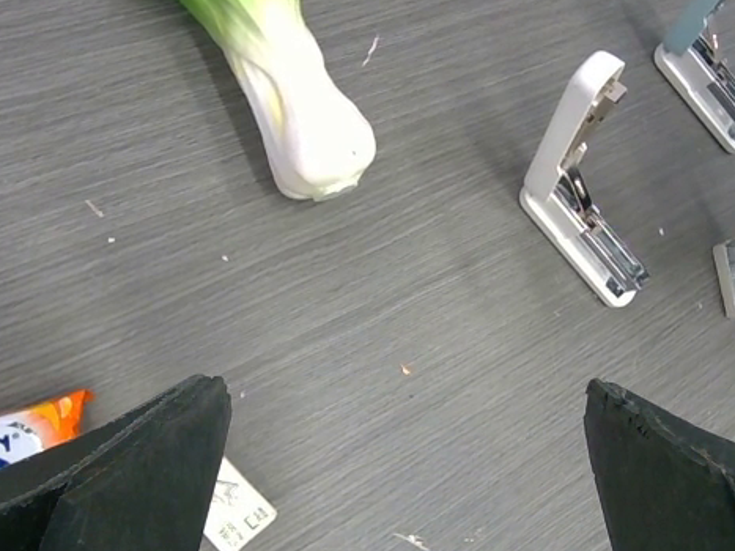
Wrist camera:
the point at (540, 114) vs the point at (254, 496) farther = The point at (540, 114).
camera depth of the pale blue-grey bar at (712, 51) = 43.9 centimeters.
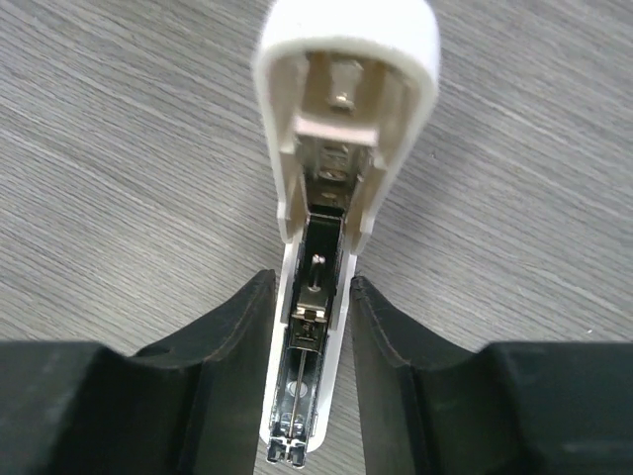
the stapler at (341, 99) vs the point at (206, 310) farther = The point at (206, 310).
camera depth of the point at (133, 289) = 17.3 centimeters.
